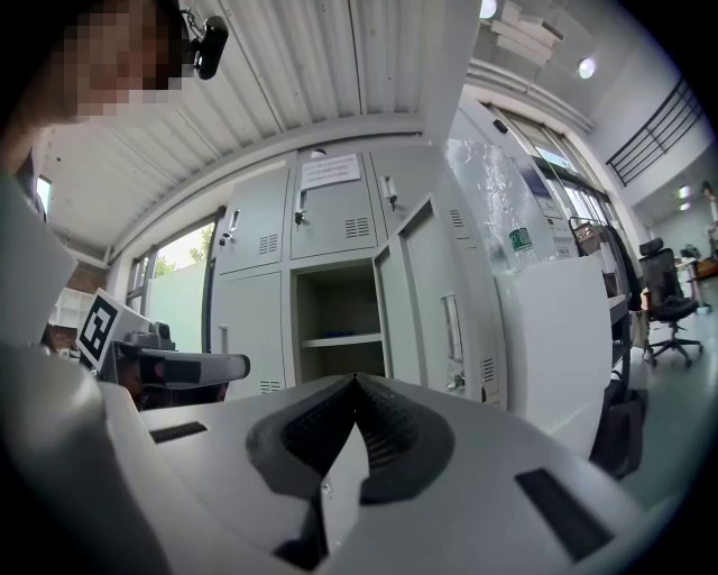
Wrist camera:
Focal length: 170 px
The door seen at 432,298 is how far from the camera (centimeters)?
25.8 centimeters
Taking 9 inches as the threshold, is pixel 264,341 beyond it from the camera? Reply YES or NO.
YES
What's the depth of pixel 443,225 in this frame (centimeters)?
21.0 centimeters
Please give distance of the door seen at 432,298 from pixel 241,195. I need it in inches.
31.3 inches
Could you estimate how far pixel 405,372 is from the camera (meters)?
0.330 meters
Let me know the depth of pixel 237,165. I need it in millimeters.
1180 millimeters
